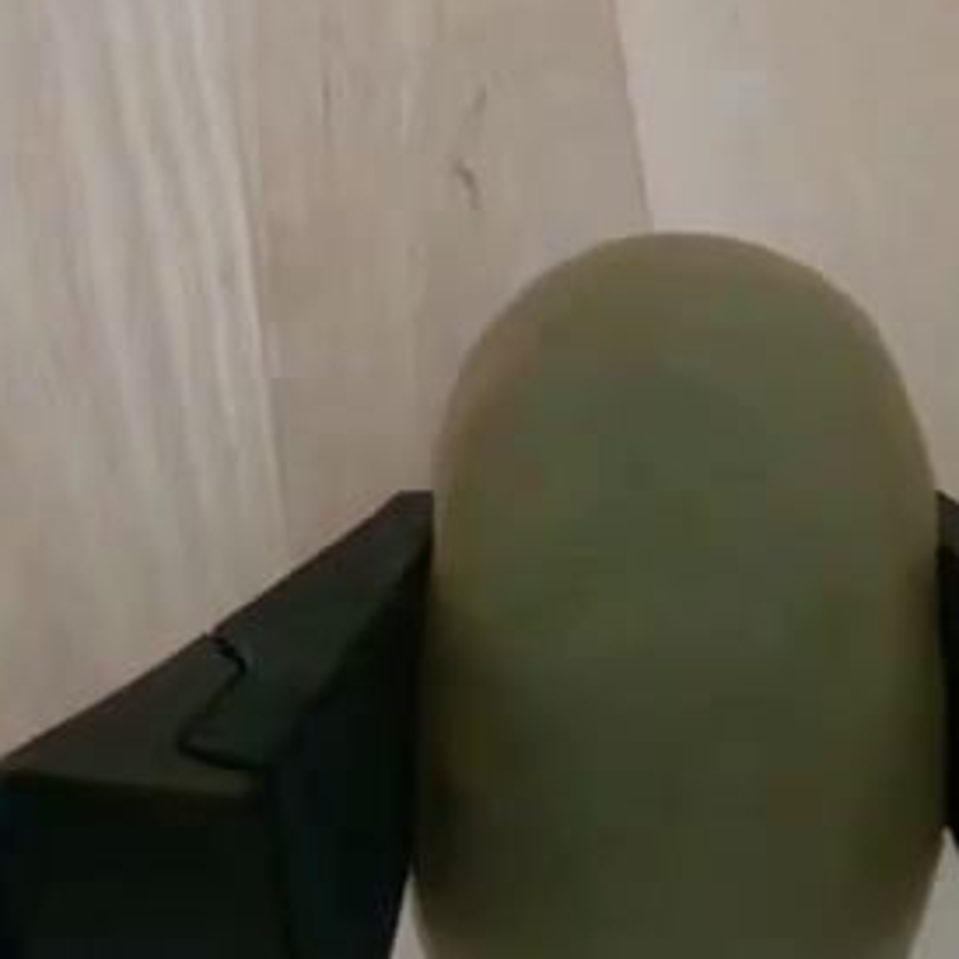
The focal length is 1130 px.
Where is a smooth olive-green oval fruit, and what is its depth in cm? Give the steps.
Position in the image: (687, 705)
Edge pixels: (432, 600), (932, 600)
Size in pixels = 932 - 432 = 500 px
True size ≈ 4.0 cm
Depth = focal length · true size / size in pixels = 1130 · 4.0 / 500 = 9.0 cm
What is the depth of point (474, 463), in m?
0.091
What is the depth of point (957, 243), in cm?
14.0
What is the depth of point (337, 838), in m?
0.070
